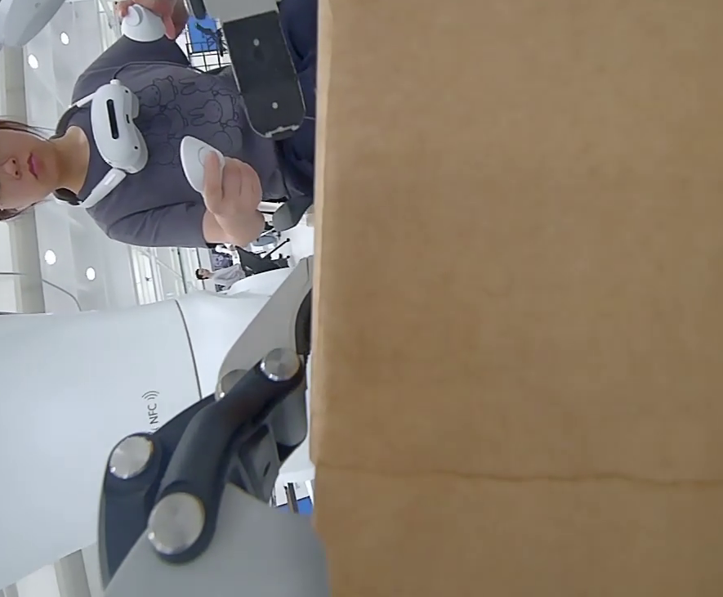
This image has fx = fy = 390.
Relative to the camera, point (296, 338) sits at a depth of 4 in.
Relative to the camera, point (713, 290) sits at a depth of 2 in.
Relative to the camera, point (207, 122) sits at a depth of 28 in.
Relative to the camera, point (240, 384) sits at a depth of 3 in.
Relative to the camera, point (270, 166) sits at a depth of 30 in.
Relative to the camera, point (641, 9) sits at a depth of 2 in.
